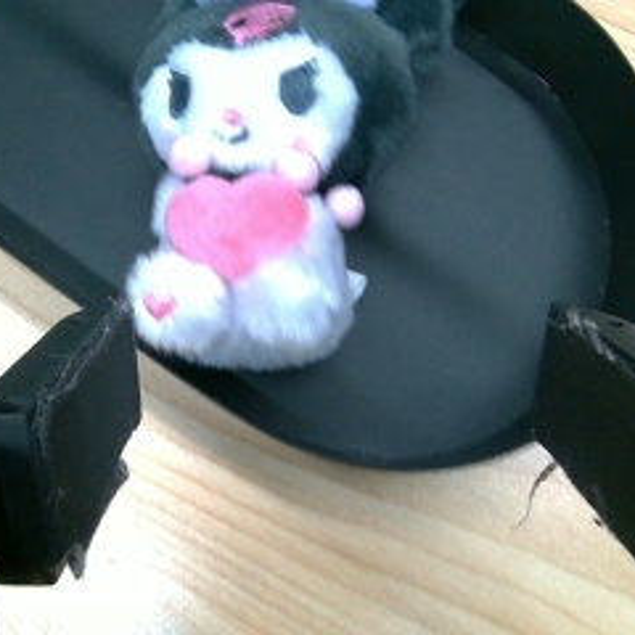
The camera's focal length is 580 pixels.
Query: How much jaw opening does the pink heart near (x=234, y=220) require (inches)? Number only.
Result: 0.8
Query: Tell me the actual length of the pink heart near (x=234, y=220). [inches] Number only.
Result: 1.2
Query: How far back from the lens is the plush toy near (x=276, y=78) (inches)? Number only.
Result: 5.3
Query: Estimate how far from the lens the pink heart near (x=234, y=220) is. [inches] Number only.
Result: 5.0
